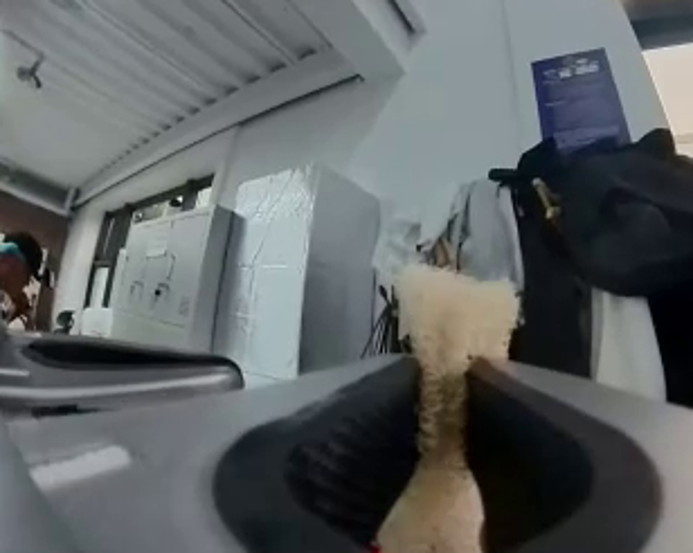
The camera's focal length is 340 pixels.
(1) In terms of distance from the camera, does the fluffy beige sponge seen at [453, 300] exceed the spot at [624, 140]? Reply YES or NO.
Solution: NO
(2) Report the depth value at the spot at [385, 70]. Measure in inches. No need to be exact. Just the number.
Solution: 59
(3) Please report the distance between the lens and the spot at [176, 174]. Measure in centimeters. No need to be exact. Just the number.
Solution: 305
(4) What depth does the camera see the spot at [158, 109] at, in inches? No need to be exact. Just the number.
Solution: 103
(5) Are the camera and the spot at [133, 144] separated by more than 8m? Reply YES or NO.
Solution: NO
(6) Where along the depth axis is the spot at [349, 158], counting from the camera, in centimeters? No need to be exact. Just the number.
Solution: 156
